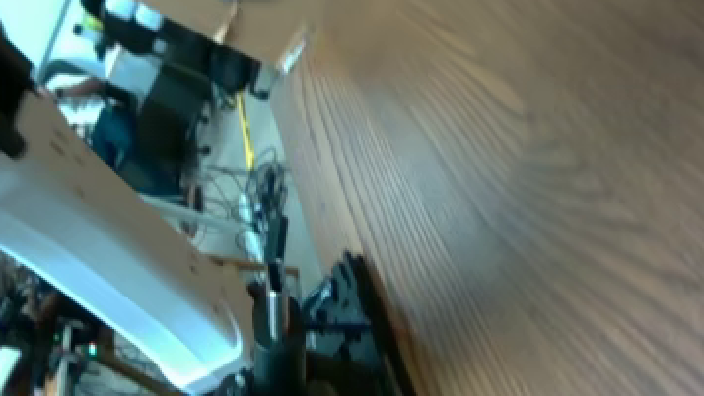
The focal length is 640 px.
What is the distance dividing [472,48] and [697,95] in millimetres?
222

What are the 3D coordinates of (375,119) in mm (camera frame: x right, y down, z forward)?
(23, -81, 659)

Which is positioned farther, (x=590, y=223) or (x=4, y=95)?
(x=590, y=223)

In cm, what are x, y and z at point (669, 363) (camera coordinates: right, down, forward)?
(15.8, 8.3, 33.7)

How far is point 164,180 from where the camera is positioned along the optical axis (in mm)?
3862

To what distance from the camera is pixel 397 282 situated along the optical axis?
542 mm

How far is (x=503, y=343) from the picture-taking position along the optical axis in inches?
16.90

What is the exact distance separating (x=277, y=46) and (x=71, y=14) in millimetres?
3497

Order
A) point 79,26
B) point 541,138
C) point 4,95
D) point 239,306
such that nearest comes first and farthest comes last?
1. point 4,95
2. point 239,306
3. point 541,138
4. point 79,26

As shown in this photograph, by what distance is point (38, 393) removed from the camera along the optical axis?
182.9 cm

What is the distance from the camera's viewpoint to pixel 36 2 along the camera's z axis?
3732 mm

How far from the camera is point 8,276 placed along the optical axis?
70.15 inches

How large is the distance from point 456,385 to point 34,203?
303 millimetres

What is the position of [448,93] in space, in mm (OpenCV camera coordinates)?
(84, -92, 568)

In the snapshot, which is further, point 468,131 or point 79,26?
point 79,26

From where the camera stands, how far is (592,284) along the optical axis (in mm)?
388

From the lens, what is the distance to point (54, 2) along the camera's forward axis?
3763 millimetres

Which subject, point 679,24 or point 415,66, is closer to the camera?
point 679,24

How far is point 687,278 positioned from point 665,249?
0.068 feet

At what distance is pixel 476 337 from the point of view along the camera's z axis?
1.479 feet

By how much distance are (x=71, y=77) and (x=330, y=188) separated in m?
3.844

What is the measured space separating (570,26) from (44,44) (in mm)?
4087

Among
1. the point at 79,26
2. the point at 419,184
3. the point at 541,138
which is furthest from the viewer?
the point at 79,26
